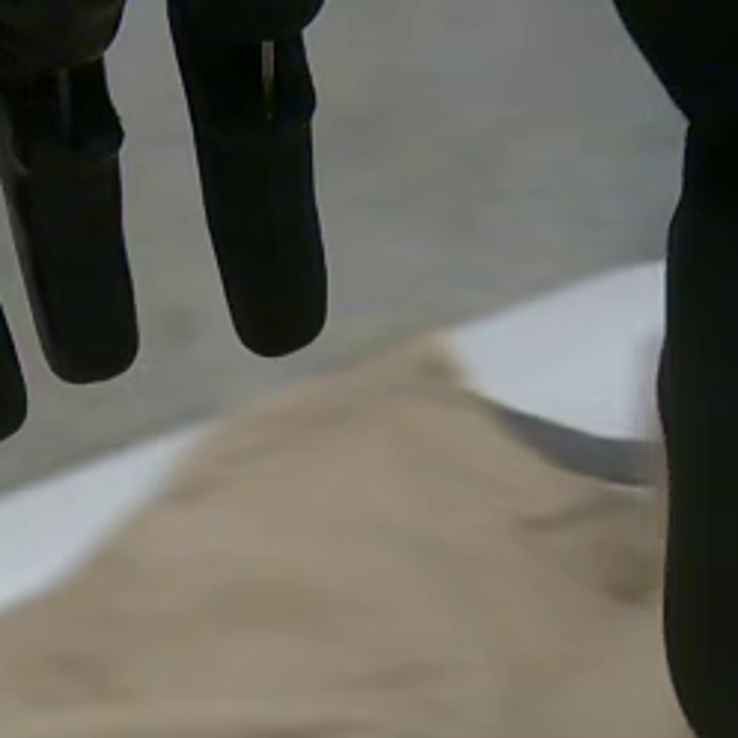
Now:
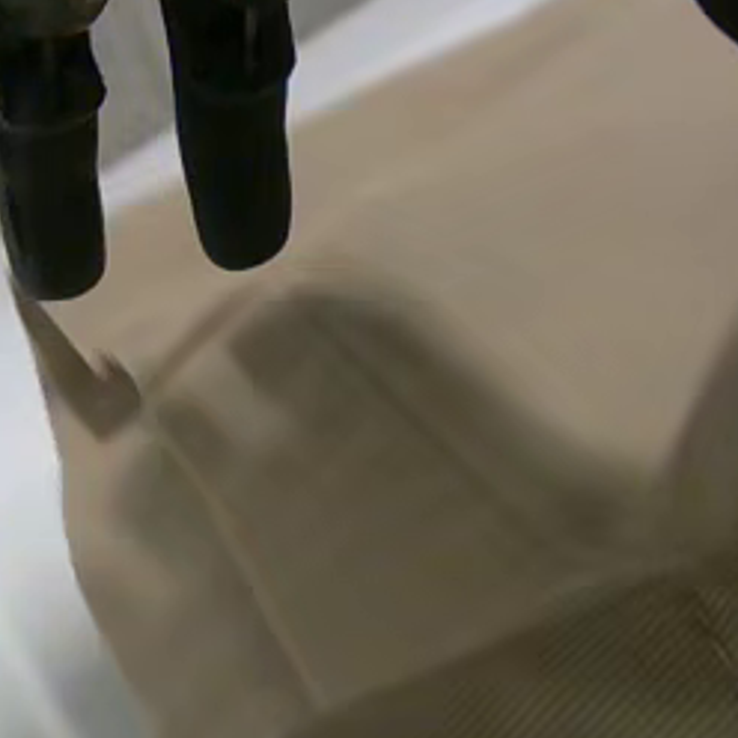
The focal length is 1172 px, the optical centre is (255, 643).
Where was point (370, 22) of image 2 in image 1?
[82, 487]
